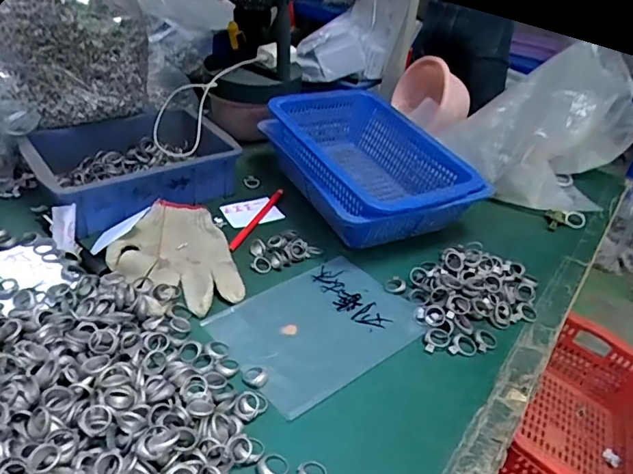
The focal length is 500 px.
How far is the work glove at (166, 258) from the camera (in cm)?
56.8
